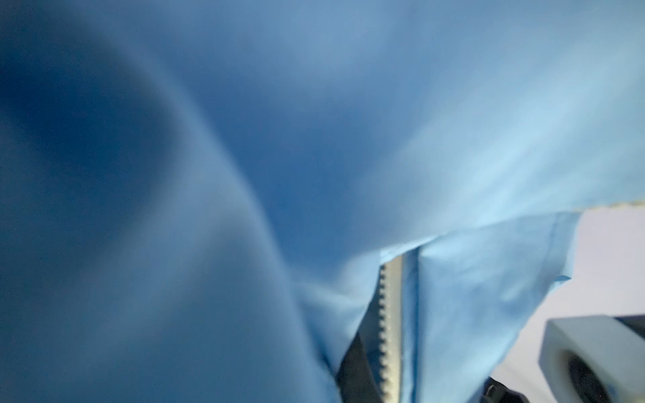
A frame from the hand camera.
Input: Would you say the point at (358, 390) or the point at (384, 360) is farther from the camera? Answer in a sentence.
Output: Between the point at (358, 390) and the point at (384, 360), the more distant from the lens is the point at (384, 360).
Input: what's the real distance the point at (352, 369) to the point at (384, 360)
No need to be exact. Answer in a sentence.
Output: The direct distance between the point at (352, 369) and the point at (384, 360) works out to 5 centimetres.
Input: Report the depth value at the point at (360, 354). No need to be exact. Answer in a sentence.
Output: In camera coordinates, the point at (360, 354) has a depth of 7 centimetres.
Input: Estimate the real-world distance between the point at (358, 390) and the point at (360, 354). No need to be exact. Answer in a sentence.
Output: The real-world distance between the point at (358, 390) and the point at (360, 354) is approximately 1 centimetre.
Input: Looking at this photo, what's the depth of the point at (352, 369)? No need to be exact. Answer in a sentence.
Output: The z-distance from the camera to the point at (352, 369) is 7 centimetres.
